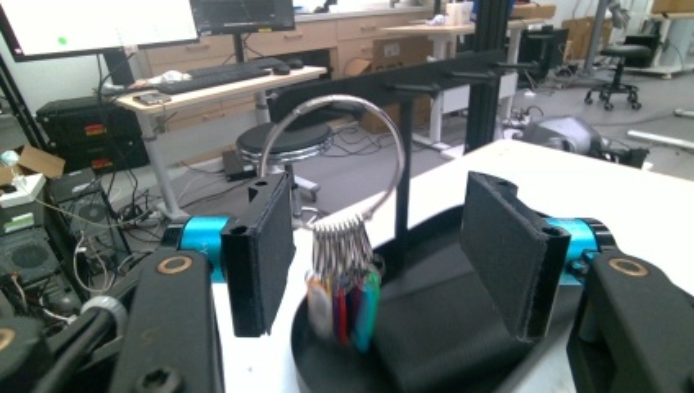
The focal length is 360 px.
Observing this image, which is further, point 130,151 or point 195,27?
point 130,151

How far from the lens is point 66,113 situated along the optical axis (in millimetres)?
2112

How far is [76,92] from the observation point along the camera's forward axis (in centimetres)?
237.6

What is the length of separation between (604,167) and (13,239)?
1.543 metres

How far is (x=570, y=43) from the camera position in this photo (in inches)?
144.94

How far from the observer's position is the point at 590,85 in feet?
10.415

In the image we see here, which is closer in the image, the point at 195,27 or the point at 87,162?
the point at 195,27

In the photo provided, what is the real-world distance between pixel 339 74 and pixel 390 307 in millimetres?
2577

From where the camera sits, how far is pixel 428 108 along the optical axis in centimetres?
258.9

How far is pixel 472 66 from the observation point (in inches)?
11.57

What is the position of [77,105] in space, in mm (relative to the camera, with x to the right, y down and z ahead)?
(-1664, -561, 2175)

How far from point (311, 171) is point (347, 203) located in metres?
0.471

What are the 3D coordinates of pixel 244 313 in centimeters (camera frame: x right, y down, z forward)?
(-2.3, 2.6, 8.0)

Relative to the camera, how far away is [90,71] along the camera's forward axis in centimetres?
236.9

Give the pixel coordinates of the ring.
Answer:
(336,151)

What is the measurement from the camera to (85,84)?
237.4 centimetres

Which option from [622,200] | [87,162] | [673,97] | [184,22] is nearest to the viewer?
[622,200]

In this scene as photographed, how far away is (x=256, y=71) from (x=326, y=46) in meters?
1.186
